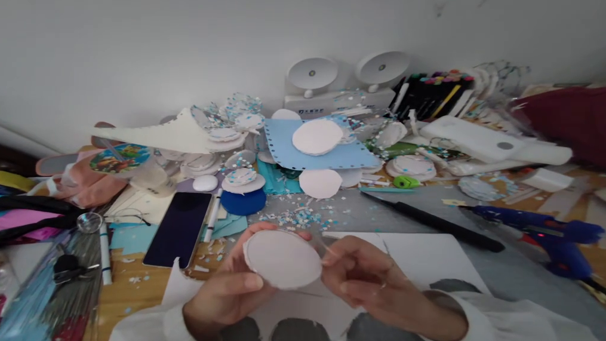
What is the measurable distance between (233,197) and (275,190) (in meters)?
0.08

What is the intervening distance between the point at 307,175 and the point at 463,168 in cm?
30.0

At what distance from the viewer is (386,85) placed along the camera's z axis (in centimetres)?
49.7

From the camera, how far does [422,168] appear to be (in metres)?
0.41

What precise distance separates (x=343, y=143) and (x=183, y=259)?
37.7 centimetres

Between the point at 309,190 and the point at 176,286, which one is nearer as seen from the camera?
the point at 176,286

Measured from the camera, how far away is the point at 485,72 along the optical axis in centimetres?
46.1

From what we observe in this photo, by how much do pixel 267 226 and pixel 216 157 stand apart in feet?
0.83

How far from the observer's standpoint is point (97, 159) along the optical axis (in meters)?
0.23

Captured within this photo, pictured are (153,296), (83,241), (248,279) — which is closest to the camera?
(248,279)

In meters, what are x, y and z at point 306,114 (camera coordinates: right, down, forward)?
(0.002, -0.171, 0.475)

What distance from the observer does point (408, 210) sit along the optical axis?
1.169ft

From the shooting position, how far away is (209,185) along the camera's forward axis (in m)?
0.34

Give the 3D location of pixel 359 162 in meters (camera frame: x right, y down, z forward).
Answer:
(0.092, -0.016, 0.357)

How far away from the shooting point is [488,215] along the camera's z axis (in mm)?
334

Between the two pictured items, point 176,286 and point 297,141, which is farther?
point 297,141

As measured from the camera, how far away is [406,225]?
335 millimetres

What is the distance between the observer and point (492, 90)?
0.47 metres

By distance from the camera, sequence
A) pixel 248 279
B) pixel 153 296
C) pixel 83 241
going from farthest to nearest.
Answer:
pixel 83 241 → pixel 153 296 → pixel 248 279

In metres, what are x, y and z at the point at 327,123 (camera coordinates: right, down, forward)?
(0.036, -0.105, 0.351)

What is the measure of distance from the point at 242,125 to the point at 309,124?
0.12 meters

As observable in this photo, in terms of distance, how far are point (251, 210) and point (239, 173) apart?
0.328ft

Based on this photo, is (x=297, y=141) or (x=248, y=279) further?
(x=297, y=141)
